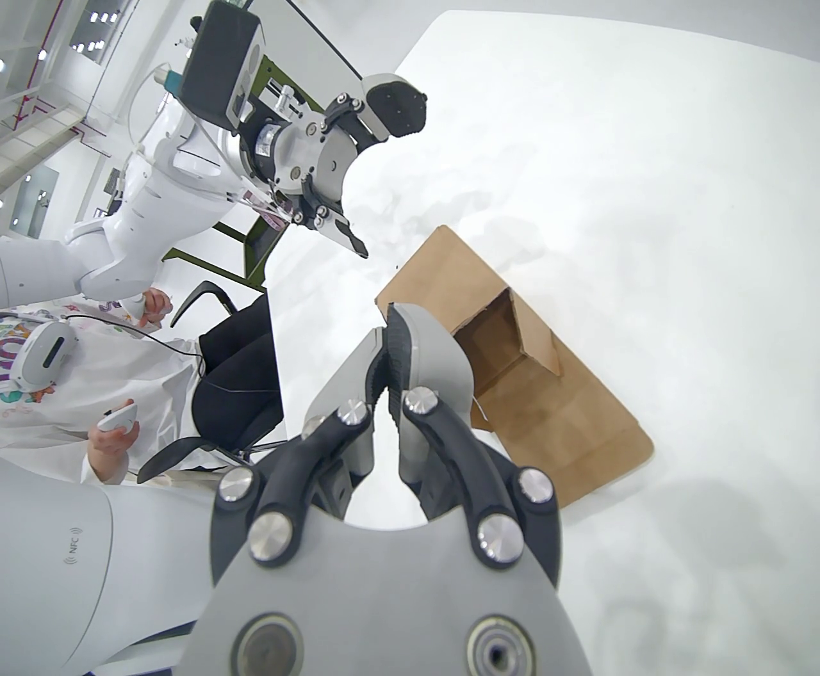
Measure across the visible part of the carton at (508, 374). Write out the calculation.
Actual size: about 19.6 cm
Opposite edges: (404, 264), (610, 481)
Apparent size = sqrt((610 - 404)^2 + (481 - 264)^2) = 299 px
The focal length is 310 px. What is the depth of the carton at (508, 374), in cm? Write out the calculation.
Depth = focal length * actual size / apparent size = 310 * 19.6 / 299 = 20.3 cm
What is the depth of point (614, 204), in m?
0.224
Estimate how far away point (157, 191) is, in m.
0.310
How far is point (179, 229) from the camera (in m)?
0.357
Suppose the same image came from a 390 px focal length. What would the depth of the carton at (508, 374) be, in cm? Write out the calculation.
Depth = focal length * actual size / apparent size = 390 * 19.6 / 299 = 25.6 cm
